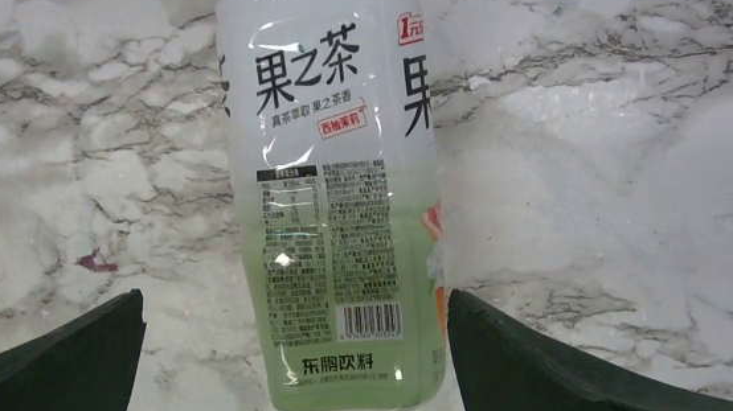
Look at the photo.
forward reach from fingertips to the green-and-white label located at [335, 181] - 57 mm
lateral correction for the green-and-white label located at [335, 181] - right
